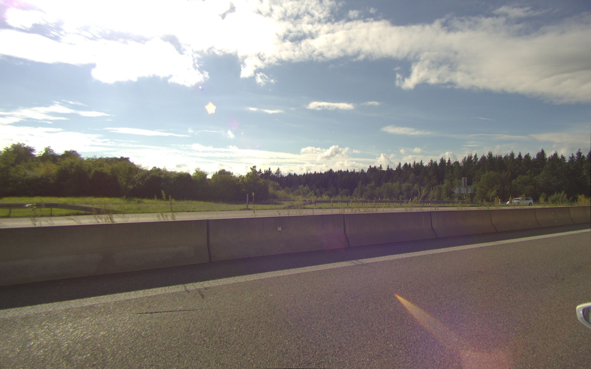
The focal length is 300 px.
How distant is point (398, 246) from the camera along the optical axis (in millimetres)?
7442

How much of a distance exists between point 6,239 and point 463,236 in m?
10.5

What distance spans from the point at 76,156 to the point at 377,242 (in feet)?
162

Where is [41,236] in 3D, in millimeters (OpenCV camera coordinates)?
(-4052, 751, 4786)

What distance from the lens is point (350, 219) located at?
8033 millimetres

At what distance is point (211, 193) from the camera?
39.8 m

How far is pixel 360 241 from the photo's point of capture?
7.88m

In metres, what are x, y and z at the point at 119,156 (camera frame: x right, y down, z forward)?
(-25.19, -4.05, 42.76)

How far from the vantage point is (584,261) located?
6.22 m

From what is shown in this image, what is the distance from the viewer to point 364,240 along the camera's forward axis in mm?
8020

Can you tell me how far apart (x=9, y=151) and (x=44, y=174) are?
128 ft

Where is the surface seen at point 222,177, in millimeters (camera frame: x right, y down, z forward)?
(-9753, -1110, 39017)

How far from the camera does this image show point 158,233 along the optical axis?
565 centimetres

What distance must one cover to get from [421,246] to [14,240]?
7.94 meters

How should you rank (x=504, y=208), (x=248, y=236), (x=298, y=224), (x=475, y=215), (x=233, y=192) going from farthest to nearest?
(x=233, y=192) > (x=504, y=208) > (x=475, y=215) > (x=298, y=224) > (x=248, y=236)

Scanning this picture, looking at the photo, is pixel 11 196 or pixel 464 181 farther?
pixel 464 181

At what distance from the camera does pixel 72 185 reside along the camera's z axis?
39686 millimetres

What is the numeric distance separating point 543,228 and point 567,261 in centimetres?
671

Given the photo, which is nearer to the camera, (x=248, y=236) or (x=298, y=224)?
(x=248, y=236)

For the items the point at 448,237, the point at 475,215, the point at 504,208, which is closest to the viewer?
the point at 448,237

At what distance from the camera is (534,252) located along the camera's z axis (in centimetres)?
695

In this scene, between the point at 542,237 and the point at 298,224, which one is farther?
the point at 542,237

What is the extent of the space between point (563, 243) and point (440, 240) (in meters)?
3.26
